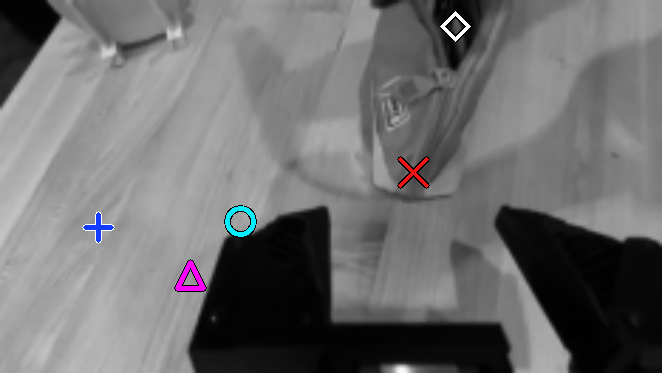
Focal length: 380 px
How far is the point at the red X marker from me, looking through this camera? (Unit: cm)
27.2 centimeters
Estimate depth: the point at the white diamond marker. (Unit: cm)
32.8 centimeters
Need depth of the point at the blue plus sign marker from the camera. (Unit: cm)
32.6 centimeters
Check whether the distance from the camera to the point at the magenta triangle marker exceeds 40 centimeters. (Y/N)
N
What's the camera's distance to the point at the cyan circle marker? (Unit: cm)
31.9 centimeters
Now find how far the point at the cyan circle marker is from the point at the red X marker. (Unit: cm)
14.9 centimeters
